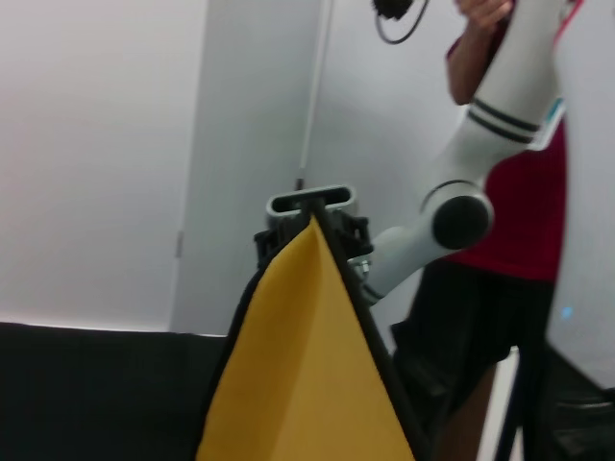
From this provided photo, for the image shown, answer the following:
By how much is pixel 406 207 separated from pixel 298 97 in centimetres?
28.2

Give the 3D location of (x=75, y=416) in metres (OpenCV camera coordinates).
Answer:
(-0.255, 0.208, 0.669)

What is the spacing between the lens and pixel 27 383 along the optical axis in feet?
2.347

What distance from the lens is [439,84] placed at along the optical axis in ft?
3.327

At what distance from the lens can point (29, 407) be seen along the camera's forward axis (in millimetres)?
670

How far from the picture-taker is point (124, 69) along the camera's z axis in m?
0.849

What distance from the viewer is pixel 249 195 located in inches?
37.10

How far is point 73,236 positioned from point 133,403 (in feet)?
0.957

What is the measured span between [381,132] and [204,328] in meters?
0.446

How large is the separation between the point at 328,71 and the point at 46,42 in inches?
16.41

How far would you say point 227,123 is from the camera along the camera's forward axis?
0.908m

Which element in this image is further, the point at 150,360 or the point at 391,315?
the point at 391,315

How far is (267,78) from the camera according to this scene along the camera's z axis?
91.4 centimetres

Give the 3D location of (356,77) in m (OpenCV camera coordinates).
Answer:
(0.090, -0.257, 0.967)

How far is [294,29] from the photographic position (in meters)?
0.913

